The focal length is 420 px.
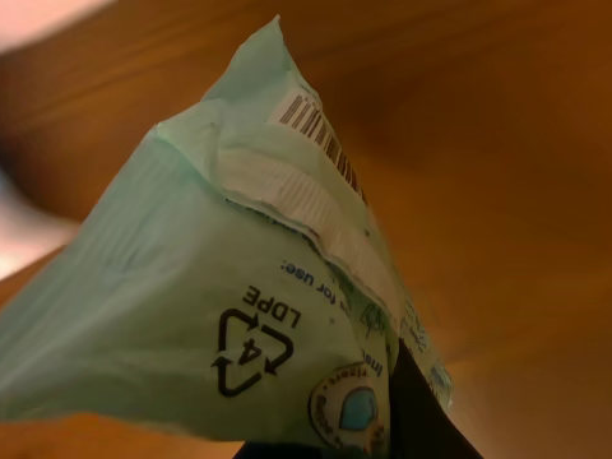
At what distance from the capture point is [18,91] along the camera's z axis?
1.070 ft

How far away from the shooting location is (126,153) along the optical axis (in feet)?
1.02

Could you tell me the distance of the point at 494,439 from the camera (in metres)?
0.26

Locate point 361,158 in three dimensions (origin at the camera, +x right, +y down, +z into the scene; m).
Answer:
(0.039, -0.049, 0.283)

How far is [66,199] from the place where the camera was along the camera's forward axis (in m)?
0.32

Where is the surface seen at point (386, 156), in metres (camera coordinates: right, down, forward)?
(0.056, -0.050, 0.281)

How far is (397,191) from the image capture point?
0.915 ft

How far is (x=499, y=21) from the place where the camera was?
271 millimetres

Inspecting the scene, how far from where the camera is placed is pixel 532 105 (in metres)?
0.27

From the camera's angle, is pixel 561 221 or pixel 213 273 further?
pixel 561 221

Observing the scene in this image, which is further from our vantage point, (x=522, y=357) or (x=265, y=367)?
(x=522, y=357)

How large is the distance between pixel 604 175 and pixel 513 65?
0.313 ft

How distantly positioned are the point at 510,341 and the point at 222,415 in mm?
249

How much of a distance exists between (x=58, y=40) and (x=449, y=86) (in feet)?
0.95

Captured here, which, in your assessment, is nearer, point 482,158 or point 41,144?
point 482,158

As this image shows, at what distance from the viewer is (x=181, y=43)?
0.31 m

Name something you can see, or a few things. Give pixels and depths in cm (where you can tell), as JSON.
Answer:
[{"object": "barcode", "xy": [316, 135]}, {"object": "pale green packet", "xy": [217, 293], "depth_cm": 7.3}]

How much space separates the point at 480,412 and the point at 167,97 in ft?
1.01
